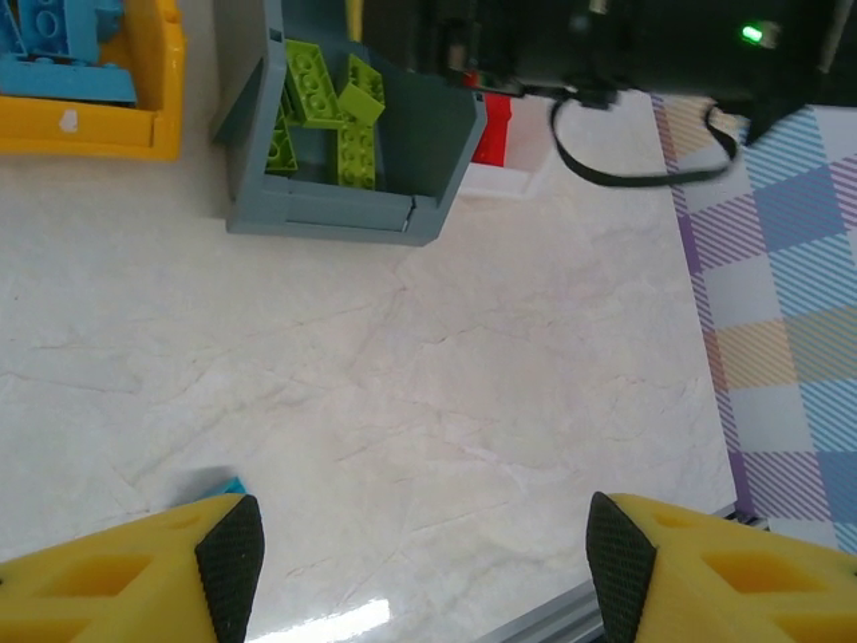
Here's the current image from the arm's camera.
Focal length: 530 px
Prompt: If a wipe transition reveals the image starting from the right edge, is the gripper revealed after or before the blue brick at 43,79? Format: JSON
Response: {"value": "before"}

Prompt: Suppose the blue brick at 43,79 gets bumped leftward in the photo. Does that move it toward the centre? Format: JSON
Response: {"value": "no"}

